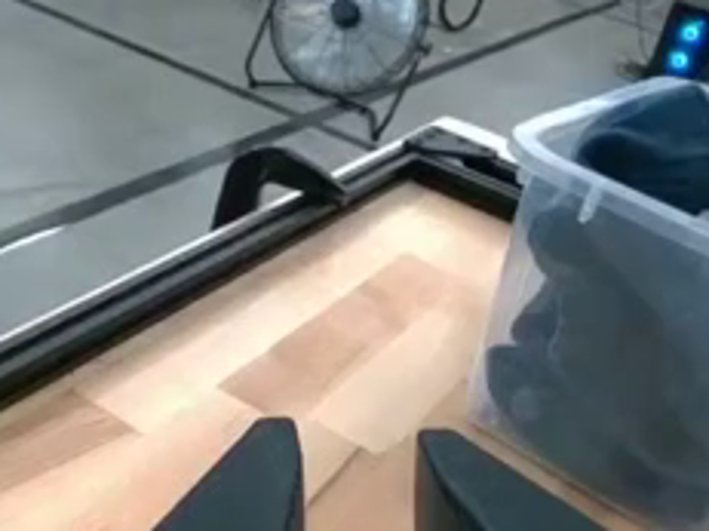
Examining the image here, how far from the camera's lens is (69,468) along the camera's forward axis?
0.414 metres

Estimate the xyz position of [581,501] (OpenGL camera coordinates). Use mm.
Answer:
(102, -107, -454)

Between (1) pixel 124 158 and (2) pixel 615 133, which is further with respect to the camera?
(1) pixel 124 158

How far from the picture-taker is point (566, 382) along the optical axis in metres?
0.438

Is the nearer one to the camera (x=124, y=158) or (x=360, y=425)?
(x=360, y=425)

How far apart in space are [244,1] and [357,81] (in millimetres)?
970

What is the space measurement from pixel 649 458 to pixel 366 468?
0.407ft

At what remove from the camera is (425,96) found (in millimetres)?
3433

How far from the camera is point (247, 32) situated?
144.19 inches

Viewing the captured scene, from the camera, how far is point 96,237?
7.051 ft

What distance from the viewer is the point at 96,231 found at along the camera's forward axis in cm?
217.5

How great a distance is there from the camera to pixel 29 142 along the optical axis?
247.6 centimetres

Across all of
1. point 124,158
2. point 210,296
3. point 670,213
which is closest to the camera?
point 670,213

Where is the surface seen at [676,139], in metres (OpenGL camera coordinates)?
(0.156, 0.061, -0.500)

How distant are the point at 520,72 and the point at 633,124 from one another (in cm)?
352.9

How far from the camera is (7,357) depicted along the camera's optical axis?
447 millimetres

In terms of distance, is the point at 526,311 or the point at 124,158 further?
the point at 124,158

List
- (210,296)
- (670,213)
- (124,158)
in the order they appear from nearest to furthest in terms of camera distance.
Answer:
(670,213) → (210,296) → (124,158)

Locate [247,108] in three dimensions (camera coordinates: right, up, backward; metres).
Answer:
(-0.329, 0.470, -3.001)

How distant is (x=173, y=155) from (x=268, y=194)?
6.408 feet

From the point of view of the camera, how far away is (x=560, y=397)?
0.445m

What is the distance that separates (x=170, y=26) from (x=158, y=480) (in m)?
3.264

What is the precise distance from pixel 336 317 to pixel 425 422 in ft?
0.309
